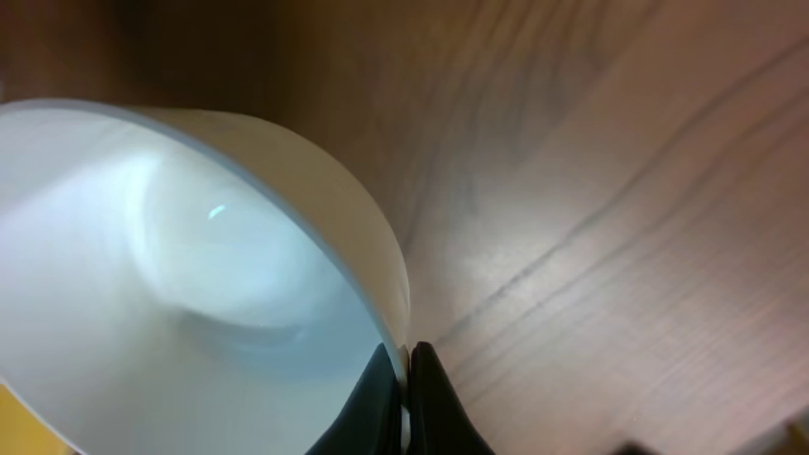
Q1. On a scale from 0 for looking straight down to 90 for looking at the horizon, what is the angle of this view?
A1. approximately 27°

